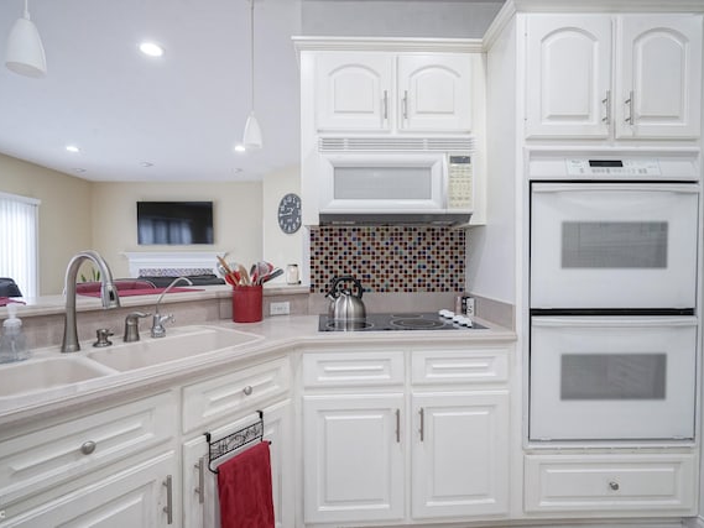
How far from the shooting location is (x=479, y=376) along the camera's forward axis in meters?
1.57

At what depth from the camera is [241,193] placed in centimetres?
676

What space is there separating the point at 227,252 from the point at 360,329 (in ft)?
18.5

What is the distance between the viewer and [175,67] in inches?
106

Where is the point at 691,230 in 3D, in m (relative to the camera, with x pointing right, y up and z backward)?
(1.43, 0.14, -1.55)

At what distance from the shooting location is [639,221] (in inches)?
61.2

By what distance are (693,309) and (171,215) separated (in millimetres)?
7077

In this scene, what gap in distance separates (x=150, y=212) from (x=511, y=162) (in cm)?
677

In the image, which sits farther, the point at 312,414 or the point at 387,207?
the point at 387,207

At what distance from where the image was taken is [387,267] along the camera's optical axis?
2156 millimetres

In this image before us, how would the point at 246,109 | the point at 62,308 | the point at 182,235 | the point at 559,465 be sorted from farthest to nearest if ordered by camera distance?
the point at 182,235 → the point at 246,109 → the point at 559,465 → the point at 62,308

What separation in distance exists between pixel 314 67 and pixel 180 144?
11.2 feet

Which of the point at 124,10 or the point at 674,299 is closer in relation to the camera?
the point at 674,299

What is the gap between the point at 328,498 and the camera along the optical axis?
153cm

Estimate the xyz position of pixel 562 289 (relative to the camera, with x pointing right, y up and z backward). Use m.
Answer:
(0.90, -0.11, -1.56)

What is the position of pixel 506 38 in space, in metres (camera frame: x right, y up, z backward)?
(0.69, 1.01, -1.63)

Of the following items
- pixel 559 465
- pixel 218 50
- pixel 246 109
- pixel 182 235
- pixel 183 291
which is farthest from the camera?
pixel 182 235

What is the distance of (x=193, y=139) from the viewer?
4.31m

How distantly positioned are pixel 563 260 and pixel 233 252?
20.1 feet

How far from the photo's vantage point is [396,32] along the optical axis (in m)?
2.15

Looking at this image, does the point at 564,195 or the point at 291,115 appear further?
the point at 291,115

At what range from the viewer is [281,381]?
4.78 feet

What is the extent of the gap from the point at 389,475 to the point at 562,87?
1825 mm
